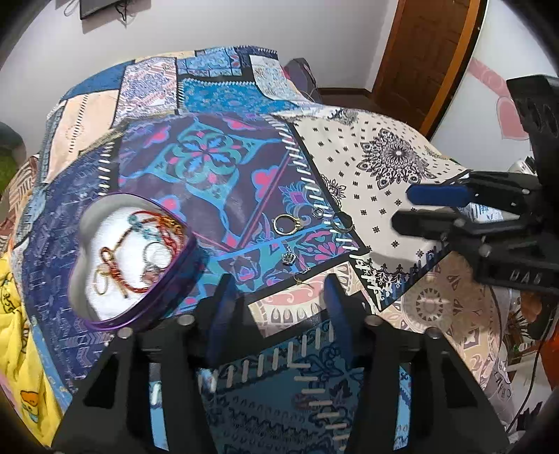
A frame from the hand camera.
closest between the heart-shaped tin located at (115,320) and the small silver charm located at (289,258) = heart-shaped tin
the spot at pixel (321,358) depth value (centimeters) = 11.7
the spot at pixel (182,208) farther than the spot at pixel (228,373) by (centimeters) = 6.6
